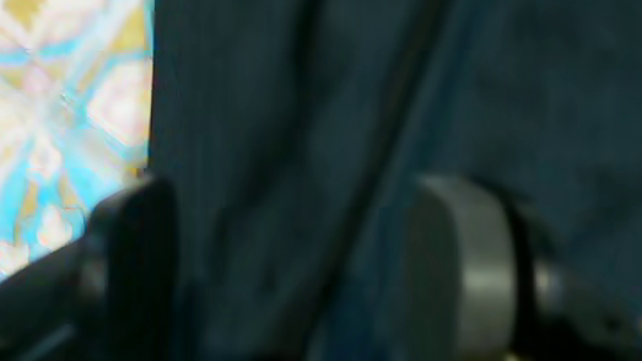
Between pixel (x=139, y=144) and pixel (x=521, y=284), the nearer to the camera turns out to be pixel (x=521, y=284).
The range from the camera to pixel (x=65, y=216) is 9 in.
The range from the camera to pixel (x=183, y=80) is 10 in.
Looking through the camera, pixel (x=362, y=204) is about 9 in away.
